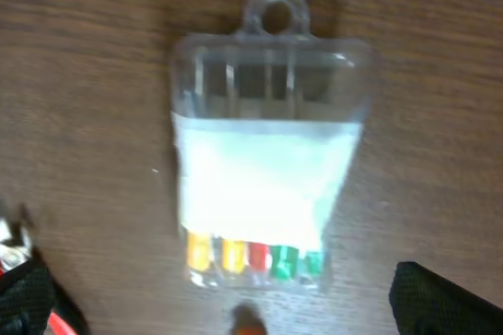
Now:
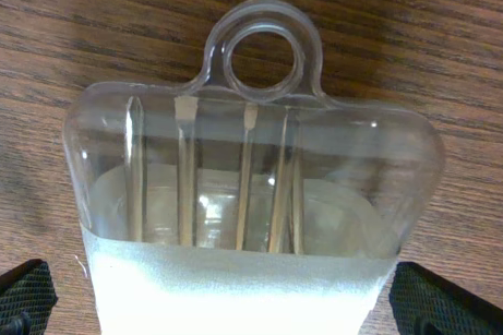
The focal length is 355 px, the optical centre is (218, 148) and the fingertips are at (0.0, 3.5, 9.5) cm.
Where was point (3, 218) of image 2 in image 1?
[109, 143]
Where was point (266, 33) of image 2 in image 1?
[277, 2]
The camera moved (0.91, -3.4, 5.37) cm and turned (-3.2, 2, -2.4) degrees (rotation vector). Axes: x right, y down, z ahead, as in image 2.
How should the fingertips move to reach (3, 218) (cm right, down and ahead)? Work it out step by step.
Same point in image 1: (109, 143)
Lens distortion: small
Corrected for the turn = (109, 143) rotated by (3.2, -2, 2.4) degrees = (96, 118)
Shift in y = 118 − 218 = -100 px
Pixels from centre = 118 − 148 = -30 px
Depth = (focal length × move down − pixels from centre × move ahead) / shift = (355 × (-3.4) − (-30) × 5.37) / (-100) = (-1207 − (-161.1)) / (-100) = -1045.9 / (-100) = 10.5 cm
Right of the camera = (x − centre x) × depth / focal length = (3 − 218) × 10.5 / 355 = -6.4 cm
Down from the camera = (y − centre y) × depth / focal length = (218 − 148) × 10.5 / 355 = 2.1 cm
From the fingertips = (right, down, depth) − fingertips = (-6.4, 2.1, 10.5) − (0.0, 3.5, 9.5) = (-6.4, -1.4, 1.0) cm
Between the fingers? no
